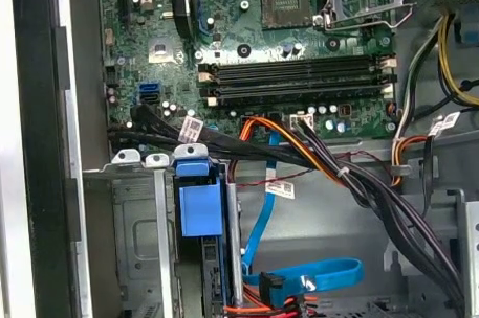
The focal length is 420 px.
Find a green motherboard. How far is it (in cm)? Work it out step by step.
Location: (252, 36)
Endpoints: (103, 38), (392, 38)
Size in pixels = 392 - 103 = 289 px
Actual size: about 24.4 cm
Depth = focal length * actual size / size in pixels = 420 * 24.4 / 289 = 35.5 cm
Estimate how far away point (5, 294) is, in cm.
38.7
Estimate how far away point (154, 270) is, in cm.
37.4
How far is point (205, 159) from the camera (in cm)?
22.0
